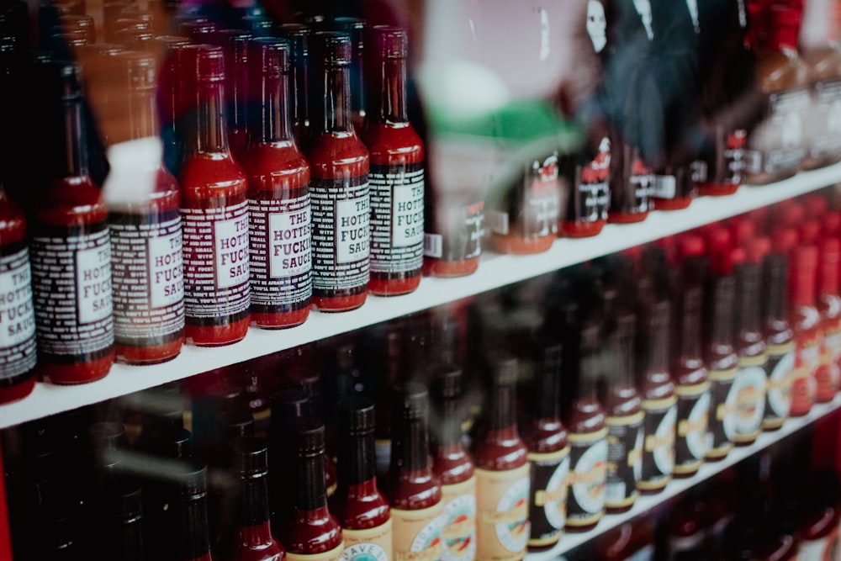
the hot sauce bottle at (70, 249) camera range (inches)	34.4
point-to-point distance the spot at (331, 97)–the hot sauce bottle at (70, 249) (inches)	8.4
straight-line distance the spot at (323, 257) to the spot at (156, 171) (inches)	5.7
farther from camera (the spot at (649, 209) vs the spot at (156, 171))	spot at (649, 209)
